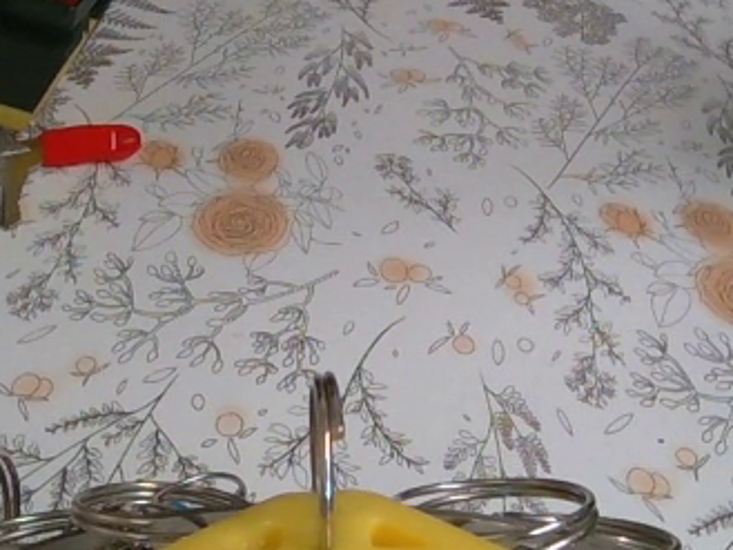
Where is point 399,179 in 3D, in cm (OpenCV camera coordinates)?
(1.4, -4.2, 38.1)

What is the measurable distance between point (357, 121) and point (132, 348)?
164mm

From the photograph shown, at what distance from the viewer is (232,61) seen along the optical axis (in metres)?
0.434

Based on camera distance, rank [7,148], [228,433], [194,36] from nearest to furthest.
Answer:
[228,433]
[7,148]
[194,36]

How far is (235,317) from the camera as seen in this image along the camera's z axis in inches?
12.44

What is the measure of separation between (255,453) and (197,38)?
25.1cm

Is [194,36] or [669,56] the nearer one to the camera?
[194,36]

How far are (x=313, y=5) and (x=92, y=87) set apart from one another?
0.141 m

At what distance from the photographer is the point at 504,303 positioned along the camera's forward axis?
0.335 m

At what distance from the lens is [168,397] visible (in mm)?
289

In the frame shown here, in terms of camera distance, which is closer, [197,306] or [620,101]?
[197,306]

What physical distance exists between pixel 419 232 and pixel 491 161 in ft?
0.202

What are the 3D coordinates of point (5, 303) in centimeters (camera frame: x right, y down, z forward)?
(-13.1, 1.1, 30.8)

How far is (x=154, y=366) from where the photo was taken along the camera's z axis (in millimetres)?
297

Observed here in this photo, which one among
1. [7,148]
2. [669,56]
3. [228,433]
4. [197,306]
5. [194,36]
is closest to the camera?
[228,433]

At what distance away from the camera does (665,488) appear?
0.286m

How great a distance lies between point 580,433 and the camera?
0.297 metres

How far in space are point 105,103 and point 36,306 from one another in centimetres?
12.8

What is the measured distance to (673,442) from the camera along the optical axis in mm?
300

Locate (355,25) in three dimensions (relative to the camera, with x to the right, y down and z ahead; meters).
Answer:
(-0.006, -0.137, 0.469)

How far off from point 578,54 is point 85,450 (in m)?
0.333

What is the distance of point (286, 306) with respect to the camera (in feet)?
1.057
